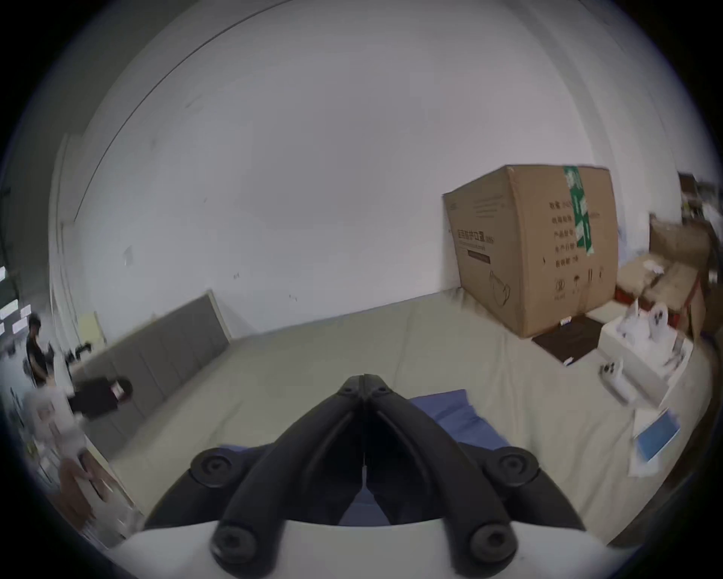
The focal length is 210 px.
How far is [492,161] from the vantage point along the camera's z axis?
88.6 cm

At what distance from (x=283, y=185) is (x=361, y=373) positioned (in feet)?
3.30

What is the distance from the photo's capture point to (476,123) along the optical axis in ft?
2.72

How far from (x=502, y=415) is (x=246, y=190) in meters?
1.45

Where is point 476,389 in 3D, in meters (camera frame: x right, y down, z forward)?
(0.266, 0.231, 0.414)

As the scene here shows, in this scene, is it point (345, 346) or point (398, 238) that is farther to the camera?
point (398, 238)

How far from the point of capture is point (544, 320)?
19.24 inches

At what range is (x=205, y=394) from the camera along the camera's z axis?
2.173ft

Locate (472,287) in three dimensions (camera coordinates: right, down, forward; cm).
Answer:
(51.9, -1.0, 91.7)

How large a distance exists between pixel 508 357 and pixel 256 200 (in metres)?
1.34

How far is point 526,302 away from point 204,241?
5.466 ft

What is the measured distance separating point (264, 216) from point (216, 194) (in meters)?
0.41

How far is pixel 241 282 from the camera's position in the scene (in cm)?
118.9

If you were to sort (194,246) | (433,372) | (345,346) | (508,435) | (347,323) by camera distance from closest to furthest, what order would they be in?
(508,435)
(433,372)
(345,346)
(347,323)
(194,246)

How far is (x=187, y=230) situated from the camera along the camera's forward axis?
44.09 inches

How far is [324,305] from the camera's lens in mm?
1182

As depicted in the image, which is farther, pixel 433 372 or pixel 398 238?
pixel 398 238

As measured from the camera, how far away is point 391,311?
3.395ft

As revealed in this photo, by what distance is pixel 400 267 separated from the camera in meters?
1.09

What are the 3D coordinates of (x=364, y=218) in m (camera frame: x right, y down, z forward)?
(0.015, -0.363, 1.043)

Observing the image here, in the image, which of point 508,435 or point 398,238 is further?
point 398,238

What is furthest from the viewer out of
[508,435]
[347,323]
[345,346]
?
[347,323]

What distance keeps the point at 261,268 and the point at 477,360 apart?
115.2 cm
